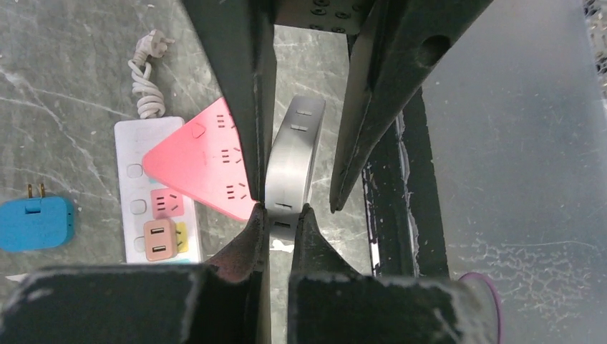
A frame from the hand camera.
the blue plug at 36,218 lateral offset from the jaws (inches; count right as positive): -11
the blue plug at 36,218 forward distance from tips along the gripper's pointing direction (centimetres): 9
